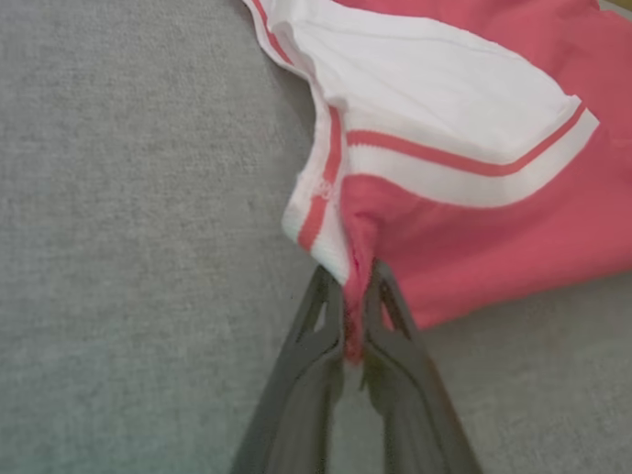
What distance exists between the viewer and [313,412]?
6.7 centimetres

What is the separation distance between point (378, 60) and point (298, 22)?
0.03 meters

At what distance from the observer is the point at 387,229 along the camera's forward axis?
0.351 feet

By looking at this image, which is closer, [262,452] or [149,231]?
[262,452]

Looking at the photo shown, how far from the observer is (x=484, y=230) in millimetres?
127

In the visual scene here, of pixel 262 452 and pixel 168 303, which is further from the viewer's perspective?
pixel 168 303

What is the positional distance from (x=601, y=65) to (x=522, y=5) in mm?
64

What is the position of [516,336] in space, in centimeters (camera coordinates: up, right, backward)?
(-3.3, 6.8, -14.6)

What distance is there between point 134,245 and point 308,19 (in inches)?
4.37

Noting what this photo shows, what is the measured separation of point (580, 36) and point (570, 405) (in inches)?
9.84

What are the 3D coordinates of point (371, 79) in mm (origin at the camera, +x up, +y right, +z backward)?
(54, 19, -152)

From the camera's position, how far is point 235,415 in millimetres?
107

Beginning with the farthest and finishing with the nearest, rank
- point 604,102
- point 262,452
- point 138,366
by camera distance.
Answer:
point 604,102 → point 138,366 → point 262,452

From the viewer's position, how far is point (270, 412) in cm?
6.7

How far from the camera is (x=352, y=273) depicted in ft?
0.31

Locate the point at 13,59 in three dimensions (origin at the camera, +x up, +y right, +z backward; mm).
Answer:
(53, -89, -136)

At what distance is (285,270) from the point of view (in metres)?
0.13

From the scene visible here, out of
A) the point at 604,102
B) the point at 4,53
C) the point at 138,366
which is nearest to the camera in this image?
the point at 138,366

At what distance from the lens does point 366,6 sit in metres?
0.20

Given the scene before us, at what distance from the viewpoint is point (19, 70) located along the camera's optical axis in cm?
13.5

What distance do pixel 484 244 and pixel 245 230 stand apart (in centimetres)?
7.1

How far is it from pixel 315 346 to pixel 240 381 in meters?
0.04
